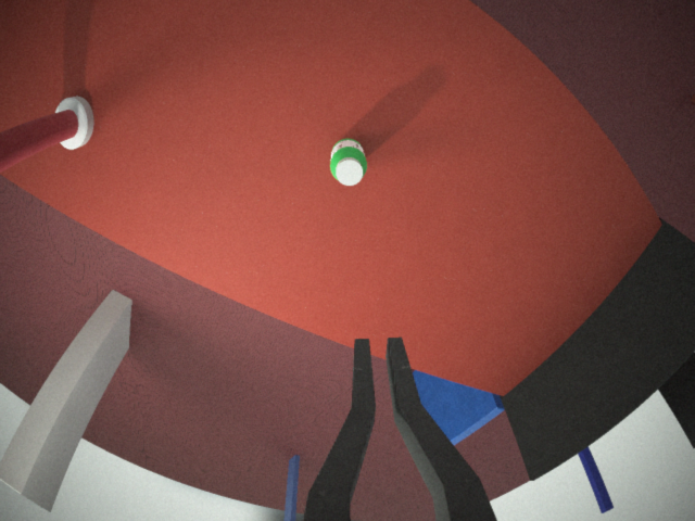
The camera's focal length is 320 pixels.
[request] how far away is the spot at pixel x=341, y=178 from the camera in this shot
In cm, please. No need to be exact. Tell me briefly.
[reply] The spot at pixel x=341, y=178 lies at roughly 35 centimetres from the camera.
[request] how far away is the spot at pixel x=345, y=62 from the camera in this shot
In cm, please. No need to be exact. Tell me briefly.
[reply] The spot at pixel x=345, y=62 lies at roughly 37 centimetres from the camera.
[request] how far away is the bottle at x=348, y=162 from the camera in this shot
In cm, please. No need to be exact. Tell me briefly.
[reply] The bottle at x=348, y=162 lies at roughly 34 centimetres from the camera.
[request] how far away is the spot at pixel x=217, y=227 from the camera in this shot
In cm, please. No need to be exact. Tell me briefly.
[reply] The spot at pixel x=217, y=227 lies at roughly 49 centimetres from the camera.
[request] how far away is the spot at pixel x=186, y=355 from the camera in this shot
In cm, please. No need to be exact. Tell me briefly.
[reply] The spot at pixel x=186, y=355 lies at roughly 168 centimetres from the camera.
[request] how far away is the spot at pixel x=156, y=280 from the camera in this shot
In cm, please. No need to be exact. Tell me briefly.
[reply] The spot at pixel x=156, y=280 lies at roughly 139 centimetres from the camera.
